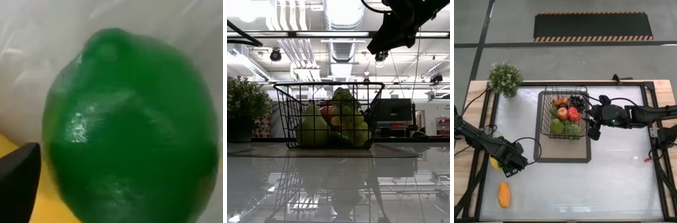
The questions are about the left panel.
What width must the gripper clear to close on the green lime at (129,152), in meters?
about 0.071 m

